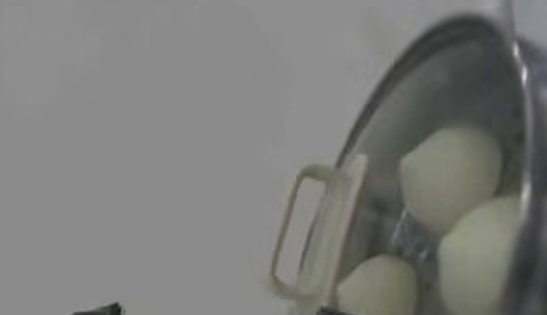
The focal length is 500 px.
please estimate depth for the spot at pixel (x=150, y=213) Looks like 64.1 centimetres.
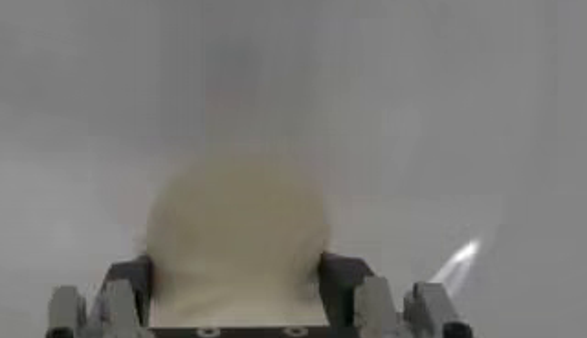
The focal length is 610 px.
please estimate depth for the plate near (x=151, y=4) Looks like 24.0 centimetres.
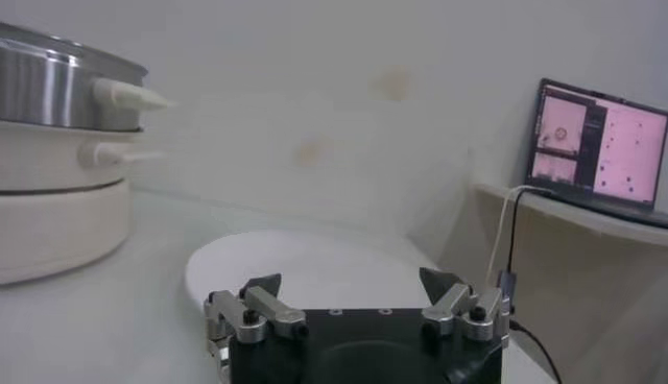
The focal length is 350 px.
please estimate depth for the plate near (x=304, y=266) Looks like 48.2 centimetres.
